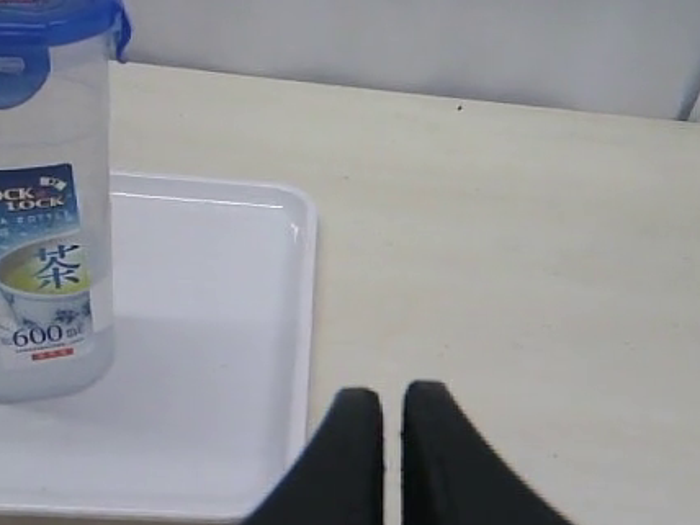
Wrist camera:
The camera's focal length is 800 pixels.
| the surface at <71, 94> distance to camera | 28.9 cm. |
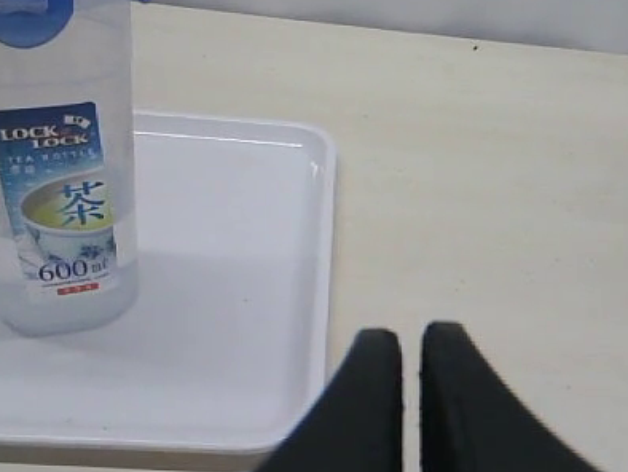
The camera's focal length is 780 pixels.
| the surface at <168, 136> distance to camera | 53.1 cm. |
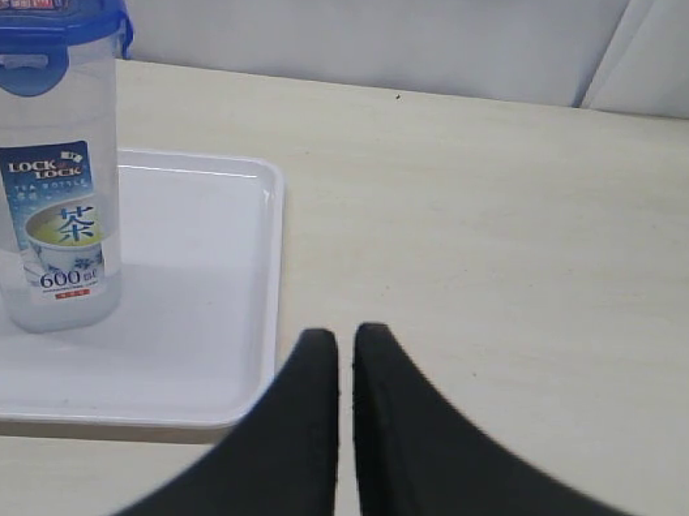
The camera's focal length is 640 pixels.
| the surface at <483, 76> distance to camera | 72.1 cm. |
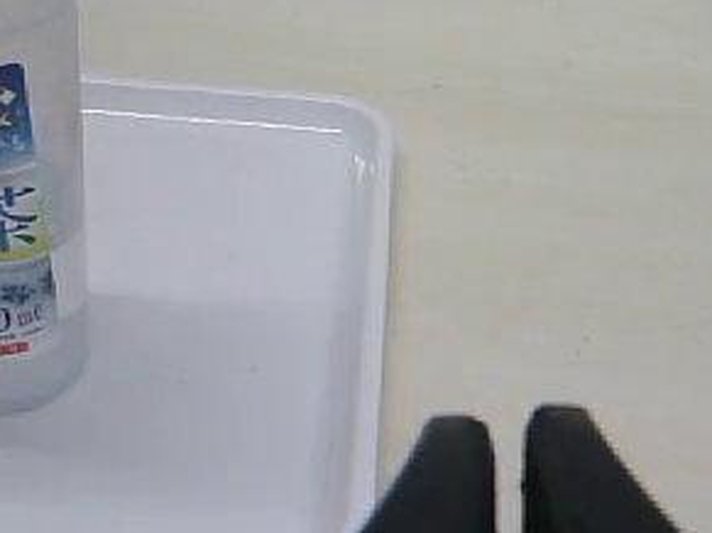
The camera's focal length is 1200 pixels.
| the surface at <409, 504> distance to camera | 9.5 cm. |
